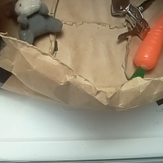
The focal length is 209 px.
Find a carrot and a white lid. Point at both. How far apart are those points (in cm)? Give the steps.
Carrot: at (151, 38), depth ≈ 26.5 cm
White lid: at (82, 128), depth ≈ 28.1 cm
Gap across the image ≈ 14.9 cm
Depth gap = 28.1 - 26.5 = 1.6 cm
Straight-line distance = sqrt(gap across the image^2 + depth gap^2) = sqrt(14.9^2 + 1.6^2) = 15.0 cm
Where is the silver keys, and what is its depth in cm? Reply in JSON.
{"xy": [127, 8], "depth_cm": 27.9}
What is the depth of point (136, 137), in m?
0.278
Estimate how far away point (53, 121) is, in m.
0.282
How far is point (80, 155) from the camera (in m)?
0.278
